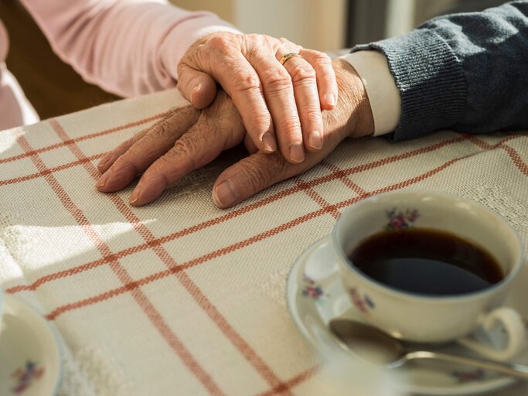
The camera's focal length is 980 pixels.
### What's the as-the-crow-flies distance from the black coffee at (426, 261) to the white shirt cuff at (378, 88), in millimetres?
Roughly 200 millimetres.

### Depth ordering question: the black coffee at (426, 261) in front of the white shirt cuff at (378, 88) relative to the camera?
Yes.

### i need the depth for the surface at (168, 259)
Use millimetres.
Roughly 566 millimetres.

